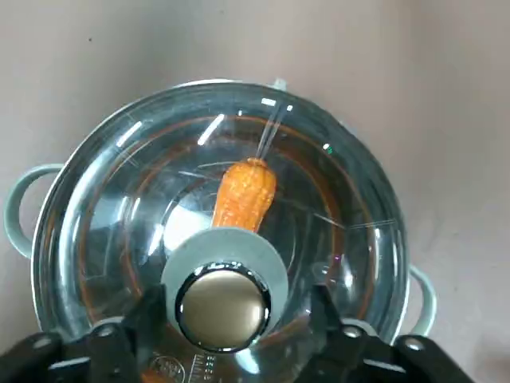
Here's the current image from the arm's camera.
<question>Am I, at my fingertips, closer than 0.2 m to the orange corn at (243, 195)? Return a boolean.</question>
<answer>True</answer>
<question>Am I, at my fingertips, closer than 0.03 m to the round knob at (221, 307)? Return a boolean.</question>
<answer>True</answer>
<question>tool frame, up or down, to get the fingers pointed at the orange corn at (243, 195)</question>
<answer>Up</answer>
